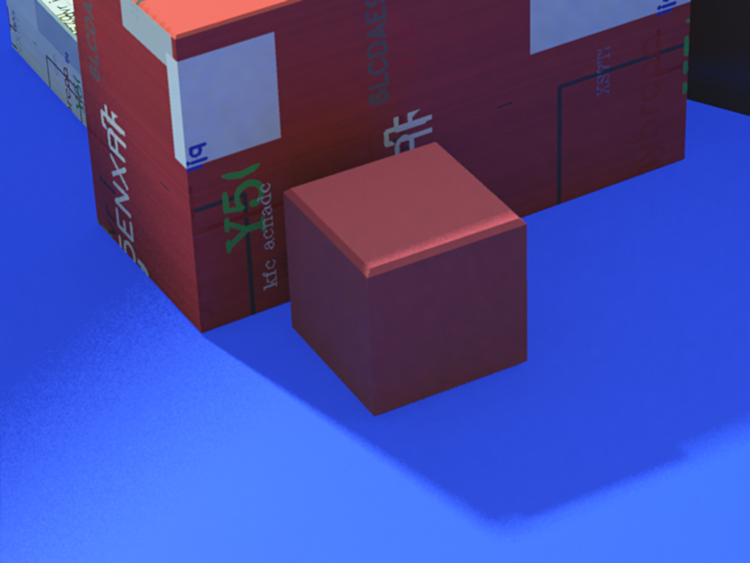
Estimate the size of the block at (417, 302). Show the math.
Actual size ≈ 6.2 cm
Edges: (373, 162), (446, 390)
Size in the image = √((446 - 373)² + (390 - 162)²) = 239 px
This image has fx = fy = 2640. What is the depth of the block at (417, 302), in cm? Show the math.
Depth = focal length × actual size / size in the image = 2640 × 6.2 / 239 = 68.5 cm
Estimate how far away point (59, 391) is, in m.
0.69
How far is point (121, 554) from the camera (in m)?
0.64
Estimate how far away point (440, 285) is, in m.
0.66
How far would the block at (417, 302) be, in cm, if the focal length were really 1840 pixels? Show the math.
Depth = focal length × actual size / size in the image = 1840 × 6.2 / 239 = 47.7 cm
